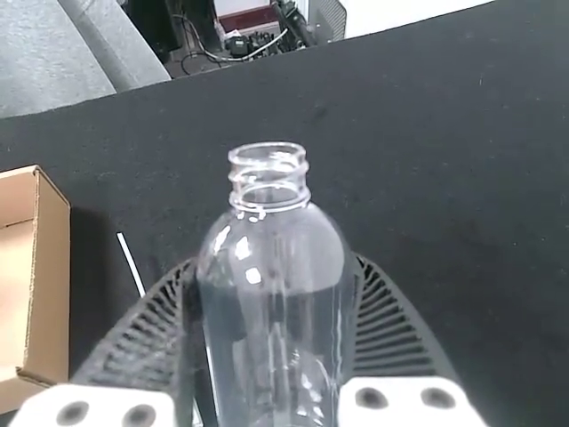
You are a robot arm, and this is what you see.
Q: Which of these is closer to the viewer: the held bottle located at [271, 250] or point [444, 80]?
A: The held bottle located at [271, 250].
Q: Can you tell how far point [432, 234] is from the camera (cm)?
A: About 27.5 cm.
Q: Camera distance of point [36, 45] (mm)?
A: About 546 mm.
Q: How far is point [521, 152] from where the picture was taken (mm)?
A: About 301 mm.
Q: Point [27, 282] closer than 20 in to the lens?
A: Yes.
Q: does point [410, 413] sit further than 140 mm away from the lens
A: No.
